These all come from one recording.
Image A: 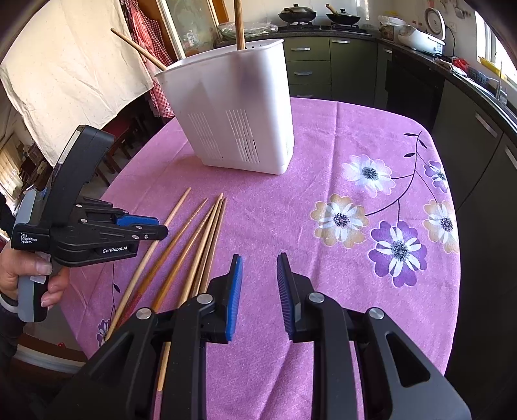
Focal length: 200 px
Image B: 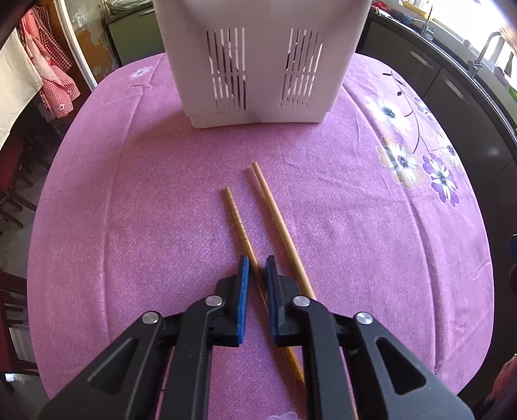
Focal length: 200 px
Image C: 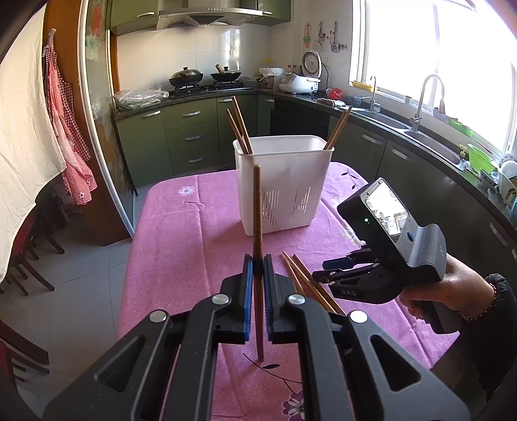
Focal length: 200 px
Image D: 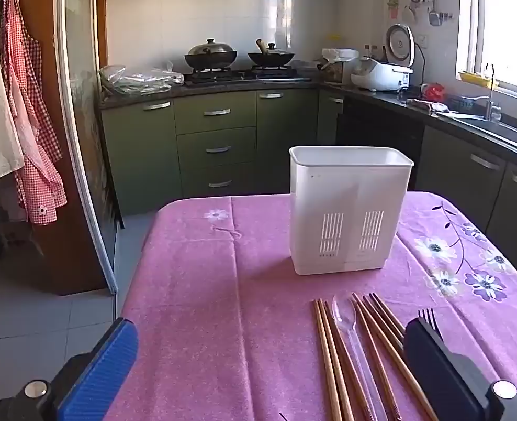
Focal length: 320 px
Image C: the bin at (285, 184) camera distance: 28.9 centimeters
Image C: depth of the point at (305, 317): 6.6 centimeters
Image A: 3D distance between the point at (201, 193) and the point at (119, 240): 13.8 centimeters
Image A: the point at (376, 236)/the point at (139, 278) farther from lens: the point at (139, 278)
